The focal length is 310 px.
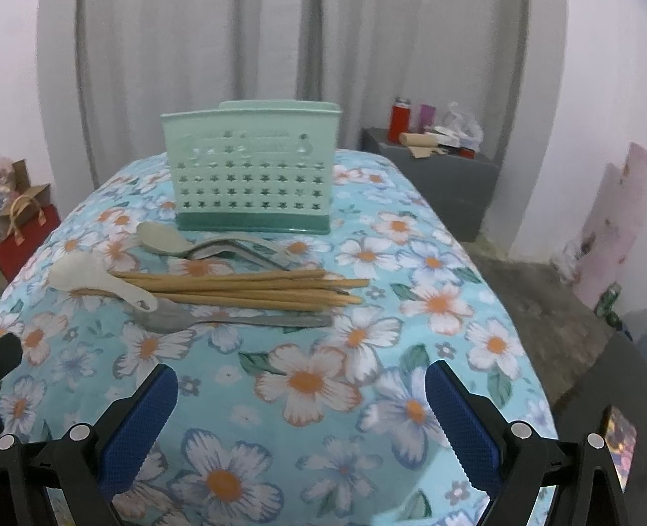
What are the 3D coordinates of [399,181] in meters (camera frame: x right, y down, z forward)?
(0.106, -0.113, 0.405)

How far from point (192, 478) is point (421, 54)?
142.6 centimetres

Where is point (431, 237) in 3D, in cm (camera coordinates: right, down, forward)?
(11.0, -2.7, 29.8)

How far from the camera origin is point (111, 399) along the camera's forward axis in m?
0.14

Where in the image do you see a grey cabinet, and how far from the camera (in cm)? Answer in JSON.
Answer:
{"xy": [438, 179], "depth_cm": 107.4}

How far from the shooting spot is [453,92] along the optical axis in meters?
1.13

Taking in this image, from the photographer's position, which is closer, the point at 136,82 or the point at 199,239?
the point at 199,239

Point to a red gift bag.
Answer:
(21, 239)

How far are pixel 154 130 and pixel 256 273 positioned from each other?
1.27m

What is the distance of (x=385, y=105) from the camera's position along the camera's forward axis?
3.795ft

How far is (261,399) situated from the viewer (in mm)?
161

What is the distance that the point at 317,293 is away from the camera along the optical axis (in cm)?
23.1

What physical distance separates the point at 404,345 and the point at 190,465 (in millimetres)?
153

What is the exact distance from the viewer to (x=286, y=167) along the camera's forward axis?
27.5 cm

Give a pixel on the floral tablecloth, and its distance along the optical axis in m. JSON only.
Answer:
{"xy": [320, 403], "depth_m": 0.162}

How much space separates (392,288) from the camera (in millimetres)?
241

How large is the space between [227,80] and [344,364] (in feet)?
4.06

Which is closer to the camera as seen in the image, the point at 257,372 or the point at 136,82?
the point at 257,372

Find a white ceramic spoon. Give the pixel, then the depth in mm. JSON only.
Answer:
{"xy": [95, 276], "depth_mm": 229}

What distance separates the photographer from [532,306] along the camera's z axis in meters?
0.99

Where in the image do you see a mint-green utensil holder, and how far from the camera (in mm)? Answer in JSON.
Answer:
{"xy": [251, 177], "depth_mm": 285}

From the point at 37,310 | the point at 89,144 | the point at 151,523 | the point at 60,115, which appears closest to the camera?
the point at 151,523
